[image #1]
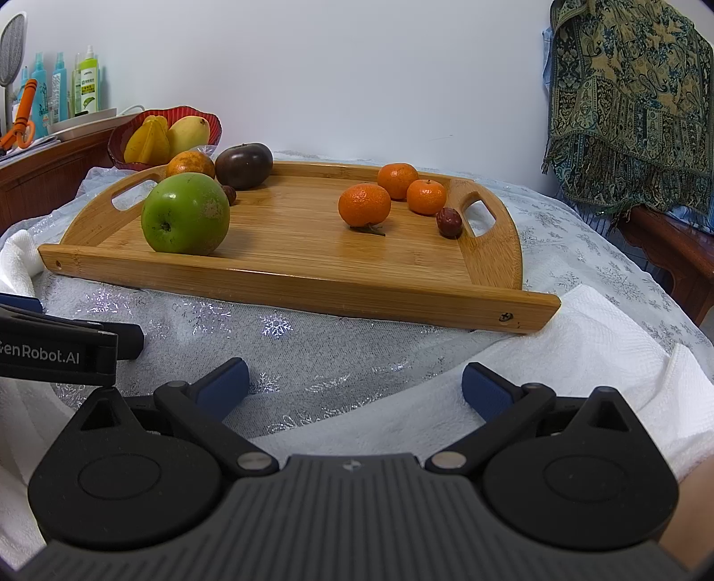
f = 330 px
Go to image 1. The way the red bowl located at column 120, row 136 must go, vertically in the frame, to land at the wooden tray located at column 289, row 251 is down.
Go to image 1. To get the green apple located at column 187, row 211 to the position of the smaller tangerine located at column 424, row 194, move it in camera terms 16.3 centimeters to the right, 3.8 centimeters up and 11.2 centimeters forward.
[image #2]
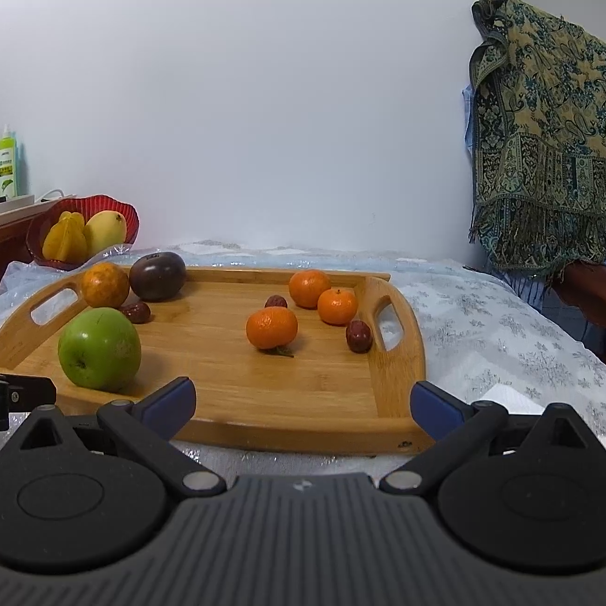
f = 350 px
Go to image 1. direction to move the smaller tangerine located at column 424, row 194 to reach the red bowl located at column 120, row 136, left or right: left
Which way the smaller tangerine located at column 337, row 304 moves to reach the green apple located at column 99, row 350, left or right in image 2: left.
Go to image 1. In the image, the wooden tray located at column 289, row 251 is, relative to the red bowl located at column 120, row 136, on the right.
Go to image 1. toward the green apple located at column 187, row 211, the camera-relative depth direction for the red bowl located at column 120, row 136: closer
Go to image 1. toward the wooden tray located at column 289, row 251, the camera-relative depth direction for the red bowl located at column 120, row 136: closer
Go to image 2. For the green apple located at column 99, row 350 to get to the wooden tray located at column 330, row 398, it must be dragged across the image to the right.
